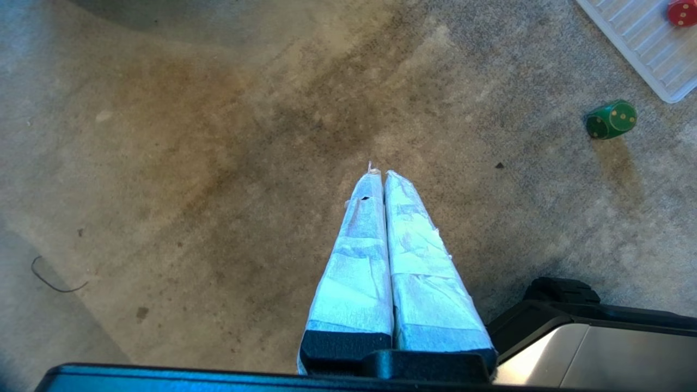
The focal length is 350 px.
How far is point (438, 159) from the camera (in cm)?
59.6
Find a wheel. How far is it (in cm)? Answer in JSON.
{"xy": [550, 289], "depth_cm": 52.0}
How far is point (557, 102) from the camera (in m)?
0.593
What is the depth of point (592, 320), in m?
0.376
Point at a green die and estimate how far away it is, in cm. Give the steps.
Position in the image: (611, 120)
Edges: (604, 105), (618, 135)
Span in pixels = sqrt((618 - 604)^2 + (135 - 105)^2) = 33 px
Physical span: about 5.2 cm
Distance = focal length * physical span / span in pixels = 350 * 5.2 / 33 = 55.2 cm
